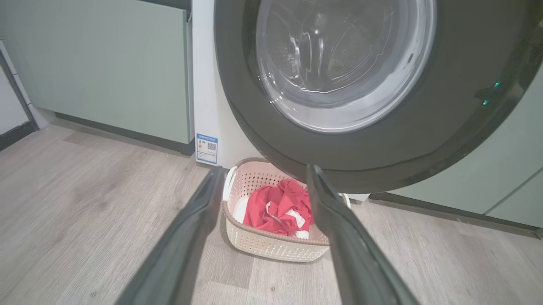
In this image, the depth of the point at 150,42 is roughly 50.2 centimetres.
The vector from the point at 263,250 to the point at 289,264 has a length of 10.5 centimetres.
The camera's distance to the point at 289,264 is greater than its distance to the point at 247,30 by 12.1 centimetres.
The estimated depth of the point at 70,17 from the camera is 48.2 centimetres.
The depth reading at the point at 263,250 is 49.9 centimetres.
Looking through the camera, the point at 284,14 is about 44.5 centimetres away.
